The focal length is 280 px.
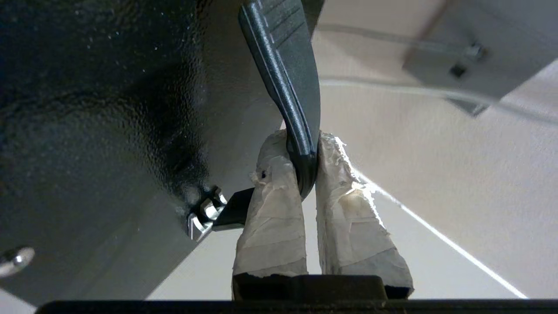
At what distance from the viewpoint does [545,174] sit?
29.0 cm

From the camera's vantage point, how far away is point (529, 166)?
0.29 meters

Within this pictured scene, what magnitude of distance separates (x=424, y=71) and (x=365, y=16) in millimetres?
85

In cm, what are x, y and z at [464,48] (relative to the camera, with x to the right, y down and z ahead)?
(17.4, -10.4, 26.1)

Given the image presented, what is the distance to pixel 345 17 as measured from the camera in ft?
1.01

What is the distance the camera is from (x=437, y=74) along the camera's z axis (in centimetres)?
28.9

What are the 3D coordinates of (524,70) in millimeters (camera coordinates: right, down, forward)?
(216, -77, 245)

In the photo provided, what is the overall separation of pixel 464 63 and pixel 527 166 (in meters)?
0.13

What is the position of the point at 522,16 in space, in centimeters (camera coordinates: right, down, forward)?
(19.5, -11.4, 22.2)

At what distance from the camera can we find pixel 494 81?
0.867 feet

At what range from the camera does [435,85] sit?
297mm

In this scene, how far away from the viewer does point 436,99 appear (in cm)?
30.1

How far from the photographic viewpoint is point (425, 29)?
10.63 inches

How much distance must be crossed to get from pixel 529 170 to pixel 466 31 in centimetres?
16.6

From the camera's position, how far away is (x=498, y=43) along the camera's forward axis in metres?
0.24

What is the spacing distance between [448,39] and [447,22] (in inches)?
0.62
